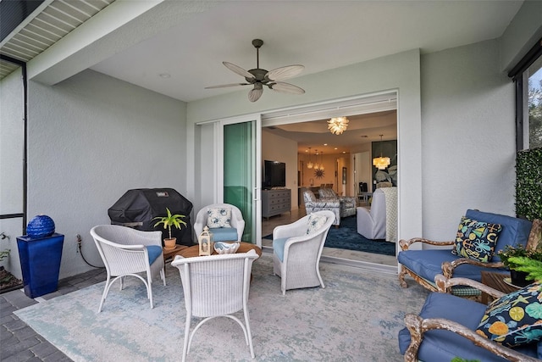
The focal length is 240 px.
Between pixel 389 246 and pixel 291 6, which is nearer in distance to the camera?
pixel 291 6

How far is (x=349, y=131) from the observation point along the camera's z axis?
8047 millimetres

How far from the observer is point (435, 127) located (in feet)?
10.8

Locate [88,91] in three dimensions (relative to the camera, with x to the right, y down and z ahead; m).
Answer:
(-2.76, -1.36, 3.70)

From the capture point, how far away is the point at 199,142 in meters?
5.34

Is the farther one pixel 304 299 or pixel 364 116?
pixel 364 116

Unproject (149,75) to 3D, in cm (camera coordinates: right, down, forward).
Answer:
(-194, -169, 390)

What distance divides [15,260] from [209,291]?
3420 mm

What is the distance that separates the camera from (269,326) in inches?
85.6

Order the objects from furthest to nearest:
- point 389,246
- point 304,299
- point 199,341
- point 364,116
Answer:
1. point 364,116
2. point 389,246
3. point 304,299
4. point 199,341

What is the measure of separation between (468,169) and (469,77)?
1.17 m

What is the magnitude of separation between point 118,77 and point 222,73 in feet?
5.69

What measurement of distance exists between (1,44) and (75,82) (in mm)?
838

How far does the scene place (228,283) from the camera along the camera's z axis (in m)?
1.79

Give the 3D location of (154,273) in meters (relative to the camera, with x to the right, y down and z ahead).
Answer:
(-1.30, 1.03, 2.73)

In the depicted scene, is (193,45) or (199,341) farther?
(193,45)

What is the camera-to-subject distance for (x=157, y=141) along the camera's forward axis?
184 inches

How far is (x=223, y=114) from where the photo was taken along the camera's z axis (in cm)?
477

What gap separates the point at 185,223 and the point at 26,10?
3036 mm

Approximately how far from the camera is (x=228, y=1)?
7.37 ft

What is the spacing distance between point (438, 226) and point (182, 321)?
330 cm

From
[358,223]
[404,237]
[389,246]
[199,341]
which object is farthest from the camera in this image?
[358,223]

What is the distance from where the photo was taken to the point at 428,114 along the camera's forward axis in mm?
3326
